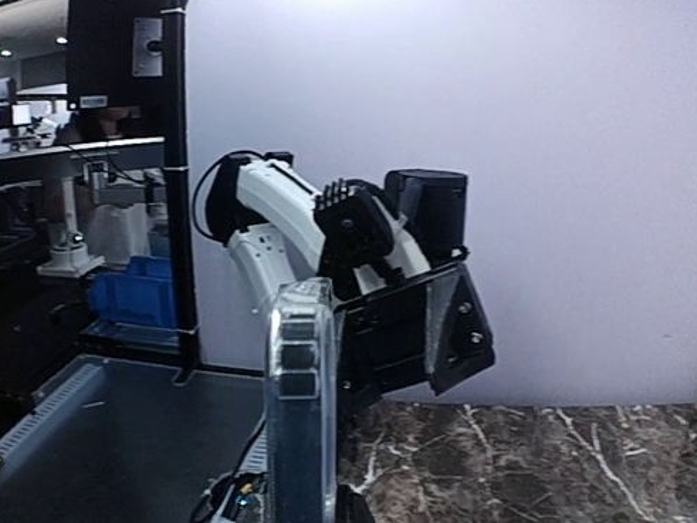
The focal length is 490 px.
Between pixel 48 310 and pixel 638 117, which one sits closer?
pixel 638 117

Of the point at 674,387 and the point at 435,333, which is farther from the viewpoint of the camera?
the point at 674,387

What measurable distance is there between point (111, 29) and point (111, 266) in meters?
0.693

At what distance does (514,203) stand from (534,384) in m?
0.318

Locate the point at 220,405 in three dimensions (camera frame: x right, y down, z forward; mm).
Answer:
(-200, 229, 728)

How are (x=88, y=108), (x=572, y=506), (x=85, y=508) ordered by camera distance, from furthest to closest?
(x=88, y=108), (x=572, y=506), (x=85, y=508)

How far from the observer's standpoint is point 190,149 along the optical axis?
737 millimetres

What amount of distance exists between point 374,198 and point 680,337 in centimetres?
78.4

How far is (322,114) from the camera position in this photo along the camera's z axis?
27.85 inches

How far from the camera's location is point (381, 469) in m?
0.608

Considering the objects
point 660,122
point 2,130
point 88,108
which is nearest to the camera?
point 660,122

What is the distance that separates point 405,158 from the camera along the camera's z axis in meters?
0.718

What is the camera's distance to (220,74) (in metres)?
0.699

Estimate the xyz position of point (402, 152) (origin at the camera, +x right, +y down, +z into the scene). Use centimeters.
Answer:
(8.2, -16.2, 71.7)

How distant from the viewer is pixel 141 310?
956mm

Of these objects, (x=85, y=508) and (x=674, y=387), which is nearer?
(x=85, y=508)

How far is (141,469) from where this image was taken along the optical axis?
565 mm

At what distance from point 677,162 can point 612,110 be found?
15.4cm

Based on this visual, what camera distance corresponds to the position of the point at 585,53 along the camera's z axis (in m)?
0.647

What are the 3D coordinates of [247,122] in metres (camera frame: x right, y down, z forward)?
(-0.153, -0.214, 0.719)

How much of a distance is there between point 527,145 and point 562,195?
0.322 ft

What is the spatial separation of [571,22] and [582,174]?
0.237m

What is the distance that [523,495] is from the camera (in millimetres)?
554
